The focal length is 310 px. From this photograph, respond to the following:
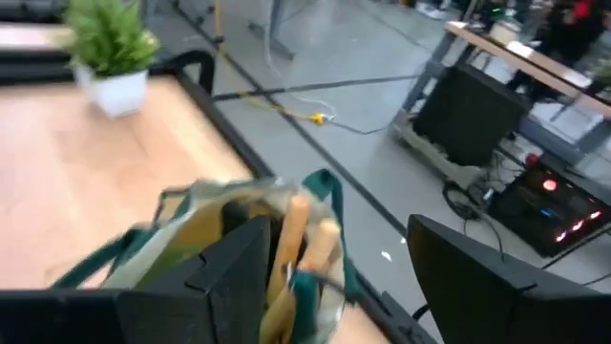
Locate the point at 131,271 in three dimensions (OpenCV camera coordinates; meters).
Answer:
(-0.104, 0.058, 0.182)

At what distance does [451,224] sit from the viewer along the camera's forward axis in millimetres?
1888

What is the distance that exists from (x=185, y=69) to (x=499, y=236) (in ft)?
6.838

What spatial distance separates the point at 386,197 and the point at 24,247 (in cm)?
177.3

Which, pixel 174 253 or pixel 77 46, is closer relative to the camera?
pixel 174 253

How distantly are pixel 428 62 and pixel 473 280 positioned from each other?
8.927 ft

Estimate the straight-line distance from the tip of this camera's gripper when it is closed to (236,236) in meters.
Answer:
0.039

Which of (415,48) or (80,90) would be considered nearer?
(80,90)

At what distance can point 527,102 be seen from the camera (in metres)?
1.842

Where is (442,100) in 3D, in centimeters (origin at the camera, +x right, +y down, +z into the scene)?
(95.0, -50.9, 214.7)

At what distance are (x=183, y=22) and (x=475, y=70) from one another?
2450 millimetres

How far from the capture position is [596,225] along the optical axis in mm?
1713

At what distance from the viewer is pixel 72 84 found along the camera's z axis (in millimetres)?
475

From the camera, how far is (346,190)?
6.008 ft

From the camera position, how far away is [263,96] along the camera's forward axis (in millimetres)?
2308

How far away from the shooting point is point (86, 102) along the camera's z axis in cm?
45.5

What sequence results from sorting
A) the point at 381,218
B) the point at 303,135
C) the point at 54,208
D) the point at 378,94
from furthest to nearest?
the point at 378,94 → the point at 303,135 → the point at 381,218 → the point at 54,208

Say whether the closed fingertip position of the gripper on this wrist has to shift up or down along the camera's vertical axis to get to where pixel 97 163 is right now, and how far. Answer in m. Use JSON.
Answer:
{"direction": "up", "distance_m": 0.031}

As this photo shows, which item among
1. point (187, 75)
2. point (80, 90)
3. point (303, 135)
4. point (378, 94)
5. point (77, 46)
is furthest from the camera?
point (378, 94)

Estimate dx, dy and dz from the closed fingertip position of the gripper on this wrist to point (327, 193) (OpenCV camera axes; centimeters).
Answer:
(0.9, 0.0, 17.5)

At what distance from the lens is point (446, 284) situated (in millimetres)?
80

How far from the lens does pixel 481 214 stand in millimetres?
2044

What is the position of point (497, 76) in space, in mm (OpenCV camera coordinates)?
(1351, -682, 2156)

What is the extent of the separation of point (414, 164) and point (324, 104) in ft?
2.821

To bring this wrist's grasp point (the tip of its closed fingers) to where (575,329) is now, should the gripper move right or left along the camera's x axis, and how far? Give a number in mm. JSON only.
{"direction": "right", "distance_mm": 30}

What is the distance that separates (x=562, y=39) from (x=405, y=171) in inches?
60.23

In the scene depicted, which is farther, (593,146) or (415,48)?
(415,48)
